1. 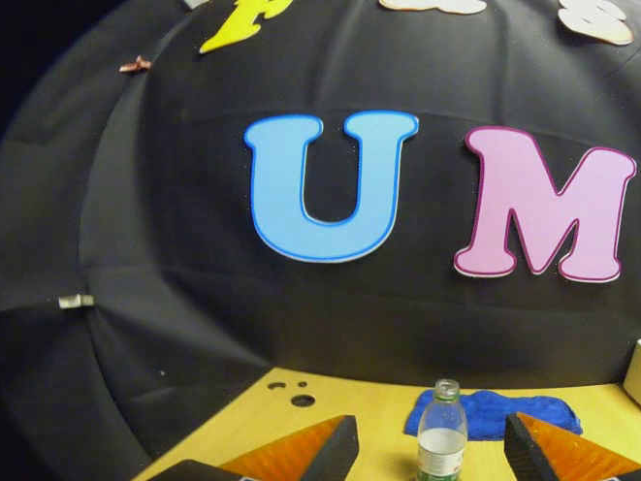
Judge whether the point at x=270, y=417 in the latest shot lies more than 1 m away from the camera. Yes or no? No
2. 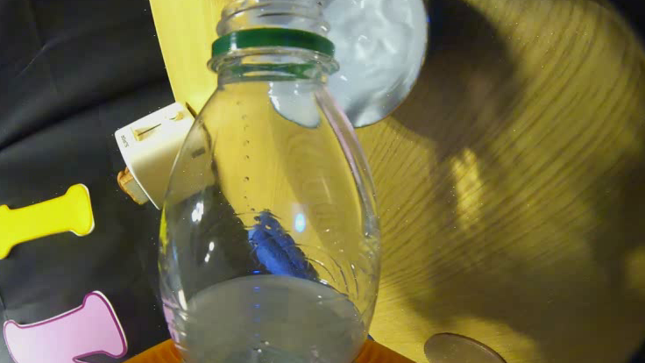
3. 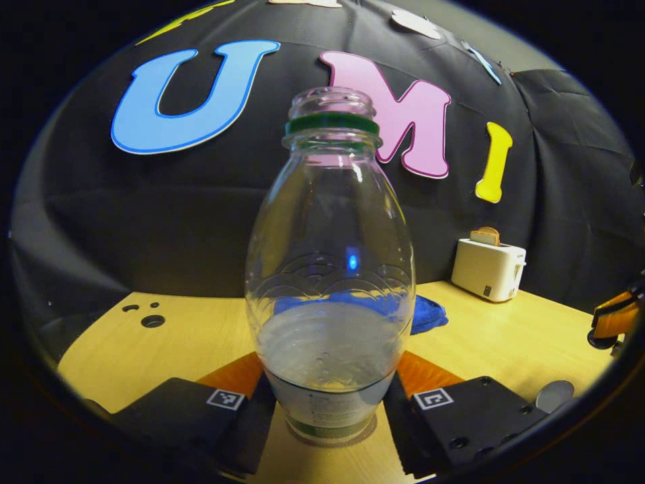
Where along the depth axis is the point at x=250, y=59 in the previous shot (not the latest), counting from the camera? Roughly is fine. Roughly 0.06 m
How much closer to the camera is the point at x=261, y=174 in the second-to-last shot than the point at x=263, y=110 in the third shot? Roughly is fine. 0.26 m
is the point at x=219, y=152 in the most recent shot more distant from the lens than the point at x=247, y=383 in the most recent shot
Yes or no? Yes
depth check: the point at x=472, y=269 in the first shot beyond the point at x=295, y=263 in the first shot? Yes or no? No
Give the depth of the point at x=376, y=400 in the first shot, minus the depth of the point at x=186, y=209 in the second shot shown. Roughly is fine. 0.52 m
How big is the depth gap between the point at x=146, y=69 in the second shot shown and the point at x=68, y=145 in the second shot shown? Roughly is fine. Roughly 0.13 m
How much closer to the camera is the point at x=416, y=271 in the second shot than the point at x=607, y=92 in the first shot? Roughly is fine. 0.21 m
